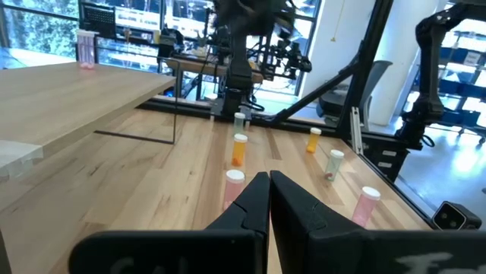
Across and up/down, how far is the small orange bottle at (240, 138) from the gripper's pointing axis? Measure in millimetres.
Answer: 22 mm left / 109 mm down
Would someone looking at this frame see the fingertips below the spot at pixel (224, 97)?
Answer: yes
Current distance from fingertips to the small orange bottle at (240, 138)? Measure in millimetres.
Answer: 381 mm
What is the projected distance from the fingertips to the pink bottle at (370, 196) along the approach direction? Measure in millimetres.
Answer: 218 mm
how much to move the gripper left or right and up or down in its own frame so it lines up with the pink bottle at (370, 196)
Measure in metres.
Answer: 0.175 m right / 0.149 m down
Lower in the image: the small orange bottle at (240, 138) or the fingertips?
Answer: the fingertips
